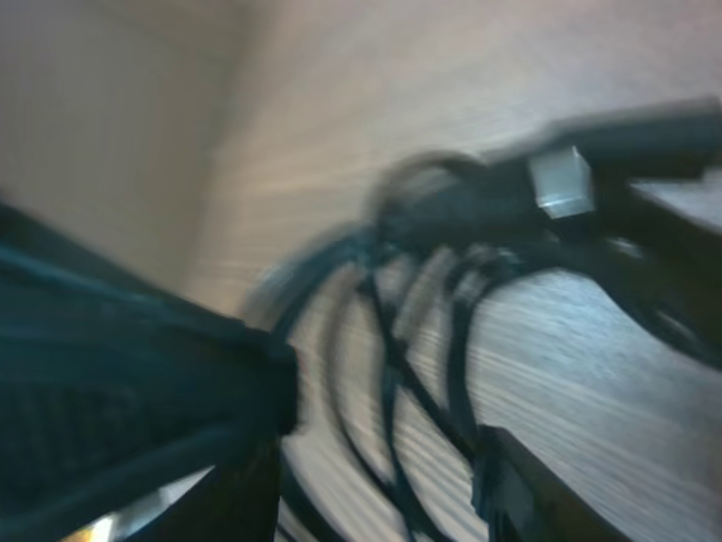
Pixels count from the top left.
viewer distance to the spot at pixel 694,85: 5.7 inches
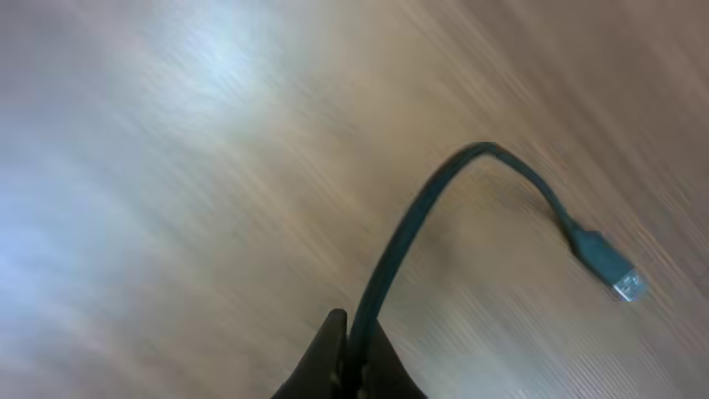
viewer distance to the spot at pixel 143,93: 5.4 inches
